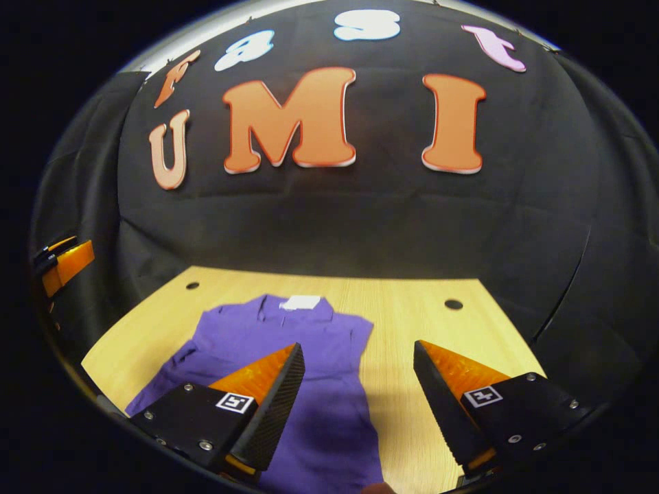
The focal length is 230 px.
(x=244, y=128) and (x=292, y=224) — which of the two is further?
(x=292, y=224)

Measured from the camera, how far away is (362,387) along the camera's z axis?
0.285 metres

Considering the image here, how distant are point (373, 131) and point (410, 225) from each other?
289mm

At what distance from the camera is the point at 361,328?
431 millimetres

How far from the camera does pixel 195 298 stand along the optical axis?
0.575 metres

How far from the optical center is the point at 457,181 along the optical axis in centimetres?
45.8

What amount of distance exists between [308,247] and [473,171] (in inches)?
20.12

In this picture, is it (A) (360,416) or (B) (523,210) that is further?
(B) (523,210)

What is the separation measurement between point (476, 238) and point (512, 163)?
272 mm

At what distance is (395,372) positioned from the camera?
0.317m

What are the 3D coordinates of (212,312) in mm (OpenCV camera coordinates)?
(-307, 186, 491)

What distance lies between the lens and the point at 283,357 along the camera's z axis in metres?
0.124

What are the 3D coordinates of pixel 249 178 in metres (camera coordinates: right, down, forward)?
(-0.218, -0.209, 0.542)

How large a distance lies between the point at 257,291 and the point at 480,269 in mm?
700

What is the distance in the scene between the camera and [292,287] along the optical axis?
0.652 metres

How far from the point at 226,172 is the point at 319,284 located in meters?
0.467

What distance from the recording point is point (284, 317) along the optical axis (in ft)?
1.616

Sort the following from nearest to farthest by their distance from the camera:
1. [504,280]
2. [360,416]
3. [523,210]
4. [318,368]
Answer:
[360,416]
[318,368]
[523,210]
[504,280]

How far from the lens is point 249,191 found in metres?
0.566

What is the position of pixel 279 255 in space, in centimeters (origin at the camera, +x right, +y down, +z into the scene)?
(-15.6, 3.0, 67.9)

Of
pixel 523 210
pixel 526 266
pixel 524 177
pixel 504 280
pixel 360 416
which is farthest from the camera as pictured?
pixel 504 280

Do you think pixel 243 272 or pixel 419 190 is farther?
pixel 243 272

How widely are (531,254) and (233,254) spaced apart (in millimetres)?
996
